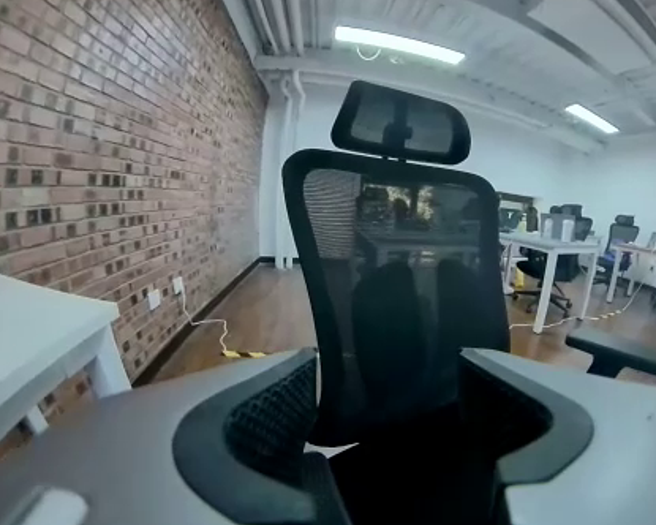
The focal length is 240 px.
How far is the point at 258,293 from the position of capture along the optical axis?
231.1 centimetres

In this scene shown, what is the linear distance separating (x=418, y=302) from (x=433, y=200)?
230 millimetres

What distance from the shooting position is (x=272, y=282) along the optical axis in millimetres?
2617

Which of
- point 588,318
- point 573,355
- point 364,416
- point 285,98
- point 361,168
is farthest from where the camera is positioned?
point 285,98

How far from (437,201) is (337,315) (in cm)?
32.2

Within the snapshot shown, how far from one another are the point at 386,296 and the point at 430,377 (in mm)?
189

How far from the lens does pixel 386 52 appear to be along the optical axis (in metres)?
2.004

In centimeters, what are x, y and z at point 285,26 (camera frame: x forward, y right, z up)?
(154.7, -50.5, 202.9)

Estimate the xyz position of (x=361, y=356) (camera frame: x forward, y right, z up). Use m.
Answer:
(0.389, 0.051, -0.159)

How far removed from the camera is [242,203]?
251.3 centimetres

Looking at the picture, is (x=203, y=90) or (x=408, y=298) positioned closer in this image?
(x=408, y=298)

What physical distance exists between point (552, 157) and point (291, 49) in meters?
4.569

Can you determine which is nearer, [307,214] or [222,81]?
[307,214]

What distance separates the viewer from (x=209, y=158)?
1669mm

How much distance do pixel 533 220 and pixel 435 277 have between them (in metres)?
3.139

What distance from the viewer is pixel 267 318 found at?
72.51 inches

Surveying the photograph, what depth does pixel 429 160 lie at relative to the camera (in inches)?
19.66

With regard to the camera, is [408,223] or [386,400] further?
[408,223]

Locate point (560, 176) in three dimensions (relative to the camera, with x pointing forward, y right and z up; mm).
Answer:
(2902, 4260, 1556)

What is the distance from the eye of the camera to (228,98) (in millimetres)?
1739

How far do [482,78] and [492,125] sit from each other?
80.4 cm

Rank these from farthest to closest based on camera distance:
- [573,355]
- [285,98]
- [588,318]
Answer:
1. [285,98]
2. [588,318]
3. [573,355]

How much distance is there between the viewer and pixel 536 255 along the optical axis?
1.759 meters
